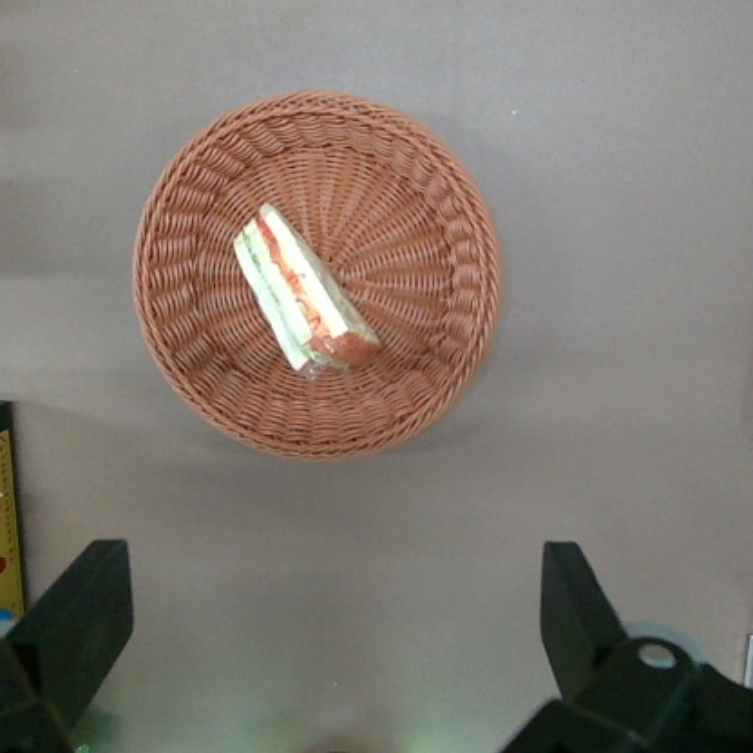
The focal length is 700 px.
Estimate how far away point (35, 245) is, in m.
0.608
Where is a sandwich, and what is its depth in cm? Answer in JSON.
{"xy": [323, 335], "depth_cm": 49.3}
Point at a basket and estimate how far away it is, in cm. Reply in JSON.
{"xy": [382, 201], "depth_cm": 58.4}
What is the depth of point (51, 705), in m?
0.108
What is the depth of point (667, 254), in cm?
60.1
